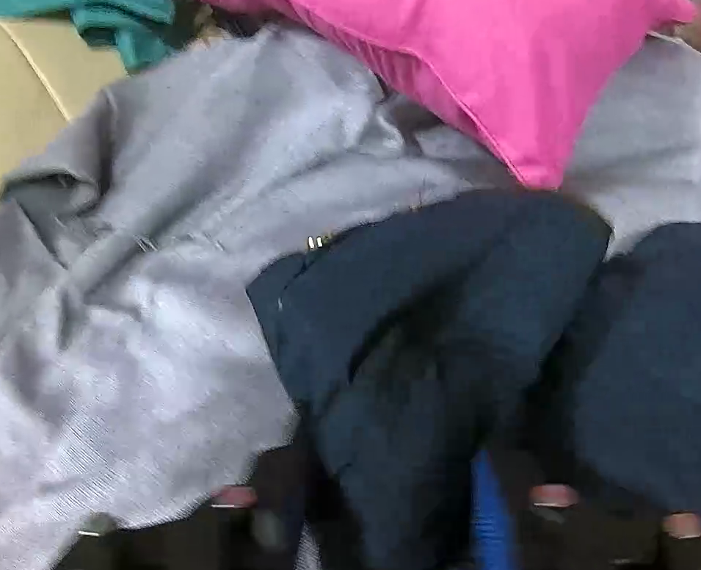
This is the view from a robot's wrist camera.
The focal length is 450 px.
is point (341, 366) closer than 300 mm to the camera Yes
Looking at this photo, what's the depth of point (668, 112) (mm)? About 305 mm.
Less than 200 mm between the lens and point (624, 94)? No
